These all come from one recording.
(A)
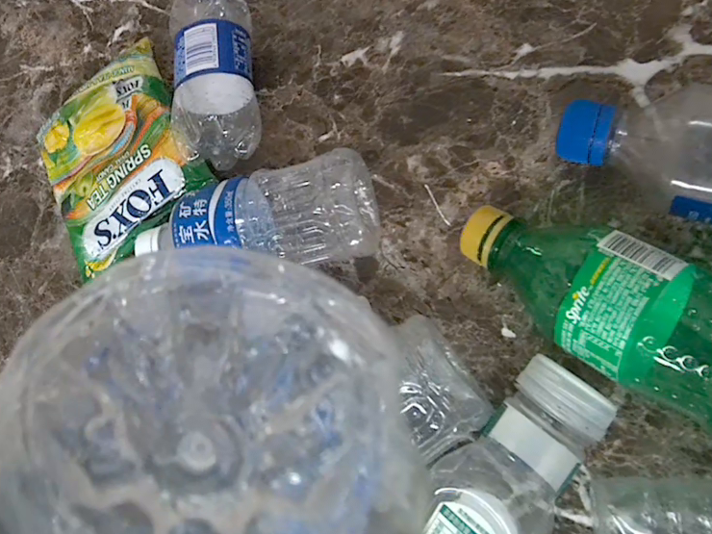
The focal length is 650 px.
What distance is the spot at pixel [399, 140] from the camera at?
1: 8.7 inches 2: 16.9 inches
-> 2
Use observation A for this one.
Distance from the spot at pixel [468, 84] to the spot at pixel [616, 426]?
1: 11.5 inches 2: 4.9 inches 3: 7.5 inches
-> 3
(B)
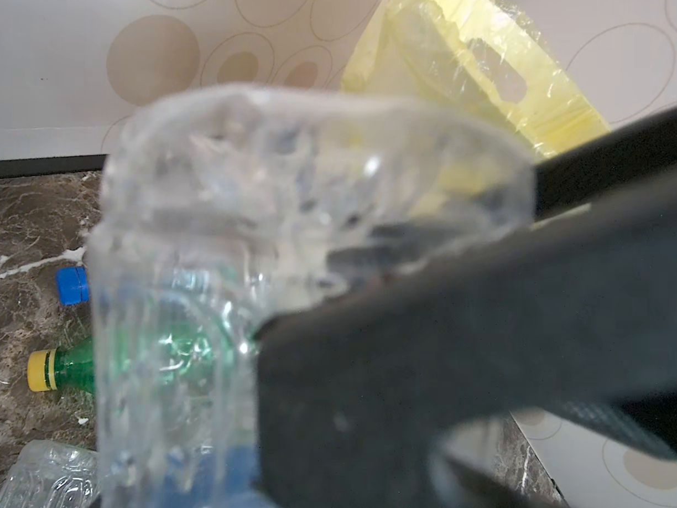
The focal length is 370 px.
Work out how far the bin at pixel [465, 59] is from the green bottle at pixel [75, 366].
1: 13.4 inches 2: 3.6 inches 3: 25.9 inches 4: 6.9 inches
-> 1
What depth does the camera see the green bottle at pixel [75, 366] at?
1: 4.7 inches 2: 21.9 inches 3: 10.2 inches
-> 3
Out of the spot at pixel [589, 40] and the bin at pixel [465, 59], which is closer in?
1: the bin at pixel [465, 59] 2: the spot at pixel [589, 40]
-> 1
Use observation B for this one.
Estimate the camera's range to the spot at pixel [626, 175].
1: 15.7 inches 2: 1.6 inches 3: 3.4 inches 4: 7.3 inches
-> 3
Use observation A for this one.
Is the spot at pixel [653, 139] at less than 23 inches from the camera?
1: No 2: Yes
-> 2
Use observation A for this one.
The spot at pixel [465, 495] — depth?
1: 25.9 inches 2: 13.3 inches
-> 2
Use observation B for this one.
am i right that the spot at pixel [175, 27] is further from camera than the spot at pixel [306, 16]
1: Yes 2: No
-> 2
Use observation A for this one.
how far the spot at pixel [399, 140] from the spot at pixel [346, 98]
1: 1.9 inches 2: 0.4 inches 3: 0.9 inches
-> 1
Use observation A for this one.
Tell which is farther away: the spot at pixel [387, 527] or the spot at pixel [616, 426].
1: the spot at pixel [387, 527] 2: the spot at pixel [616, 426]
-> 2
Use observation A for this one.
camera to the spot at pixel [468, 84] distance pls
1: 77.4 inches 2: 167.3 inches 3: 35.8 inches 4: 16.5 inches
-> 4
